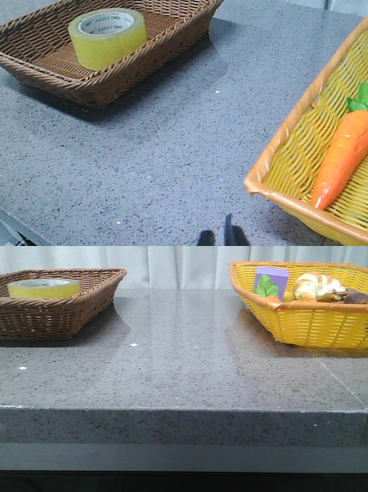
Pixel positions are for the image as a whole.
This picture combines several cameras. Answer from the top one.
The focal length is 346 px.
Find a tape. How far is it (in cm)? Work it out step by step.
Location: (107, 37)
Opposite edges: (74, 47), (145, 24)
Apparent span = √((145 - 74)² + (47 - 24)²) = 75 px
Physical span ≈ 10.7 cm
Distance from the camera = focal length × physical span / apparent span = 346 × 10.7 / 75 = 49.4 cm
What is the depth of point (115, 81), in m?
0.440
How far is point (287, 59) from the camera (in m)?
0.549
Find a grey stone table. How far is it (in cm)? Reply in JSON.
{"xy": [162, 162], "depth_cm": 39.5}
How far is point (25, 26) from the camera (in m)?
0.540
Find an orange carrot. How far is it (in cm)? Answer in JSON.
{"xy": [345, 156], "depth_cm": 33.8}
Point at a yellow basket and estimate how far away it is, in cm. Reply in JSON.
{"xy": [274, 158], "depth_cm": 30.3}
